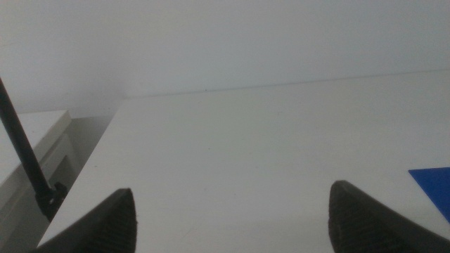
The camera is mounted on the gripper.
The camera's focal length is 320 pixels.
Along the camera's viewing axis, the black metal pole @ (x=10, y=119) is 16 inches out.
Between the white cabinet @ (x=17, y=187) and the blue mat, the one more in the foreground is the blue mat.
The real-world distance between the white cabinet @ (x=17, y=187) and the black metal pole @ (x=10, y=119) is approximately 4 inches.
